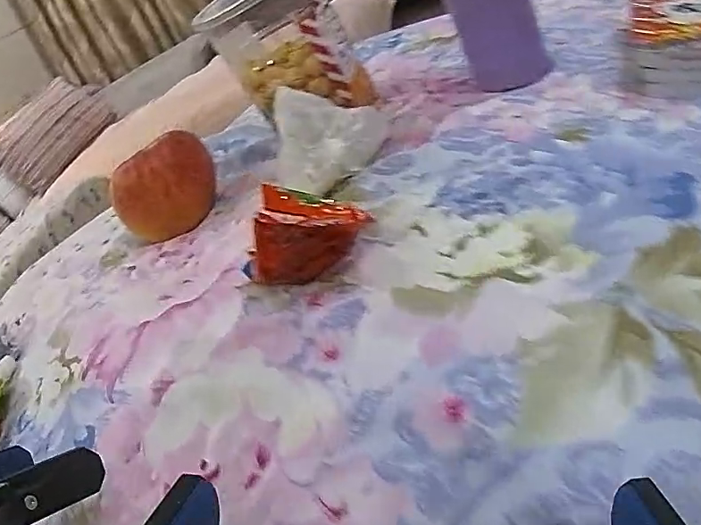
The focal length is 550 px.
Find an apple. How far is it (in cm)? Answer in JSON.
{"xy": [163, 185], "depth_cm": 38.0}
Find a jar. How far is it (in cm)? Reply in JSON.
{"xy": [288, 40], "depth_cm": 36.2}
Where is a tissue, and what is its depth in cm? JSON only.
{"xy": [324, 136], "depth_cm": 33.6}
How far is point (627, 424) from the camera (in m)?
0.155
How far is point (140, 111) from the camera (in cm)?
196.7
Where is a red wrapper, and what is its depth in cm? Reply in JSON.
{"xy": [306, 237], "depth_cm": 26.0}
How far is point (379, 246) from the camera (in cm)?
27.2
